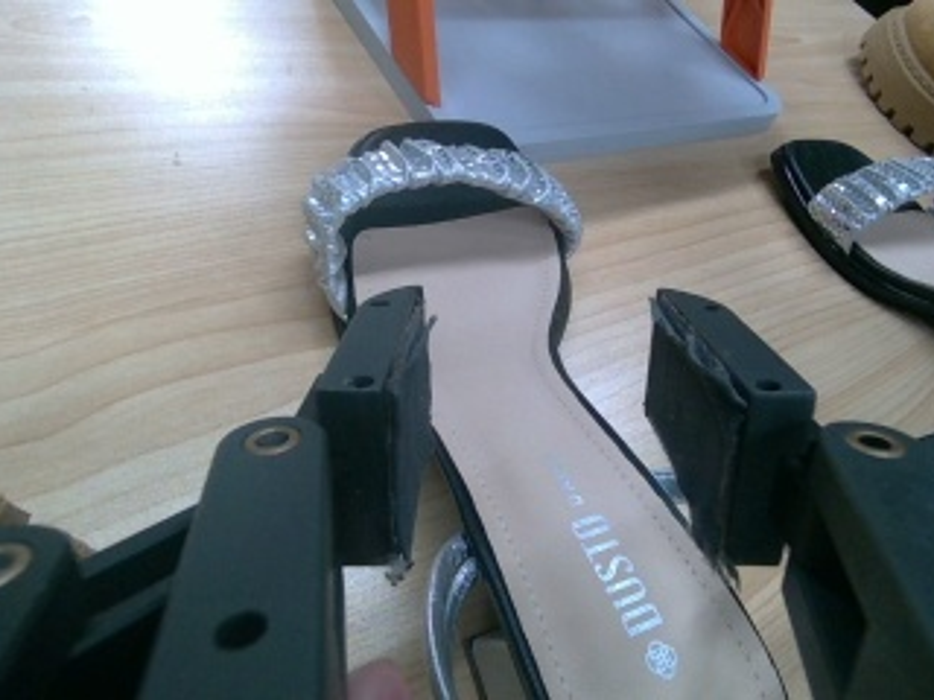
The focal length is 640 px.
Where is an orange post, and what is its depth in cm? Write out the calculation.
Position in the image: (745, 51)
Edge pixels: (720, 34), (770, 40)
Apparent size = sqrt((770 - 720)**2 + (40 - 34)**2) = 50 px
Actual size ~ 3.2 cm
Depth = focal length * actual size / apparent size = 640 * 3.2 / 50 = 41.0 cm
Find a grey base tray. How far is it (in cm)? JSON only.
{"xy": [599, 77], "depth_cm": 34.4}
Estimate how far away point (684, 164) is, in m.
0.334
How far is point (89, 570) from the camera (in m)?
0.065
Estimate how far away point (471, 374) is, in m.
0.184
